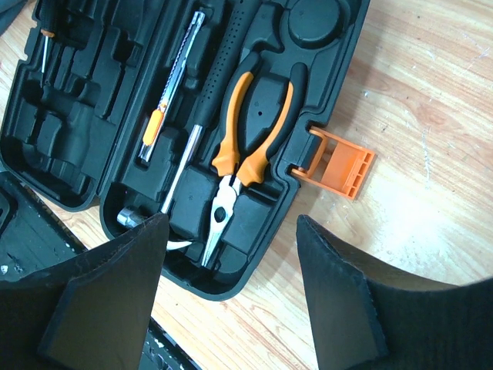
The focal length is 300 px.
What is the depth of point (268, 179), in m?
0.22
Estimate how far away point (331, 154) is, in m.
0.21
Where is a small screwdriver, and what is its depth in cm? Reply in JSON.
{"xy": [48, 31], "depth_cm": 28.5}
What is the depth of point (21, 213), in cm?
32.9
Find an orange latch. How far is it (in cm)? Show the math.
Position in the image: (350, 161)
Edge pixels: (322, 187), (343, 139)
Span in the image = sqrt((343 - 322)**2 + (187 - 139)**2) = 52 px
True span ~ 3.6 cm
Distance from the camera = focal length * true span / span in the image = 300 * 3.6 / 52 = 20.8 cm
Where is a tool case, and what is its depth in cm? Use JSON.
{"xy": [72, 131], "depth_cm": 28.7}
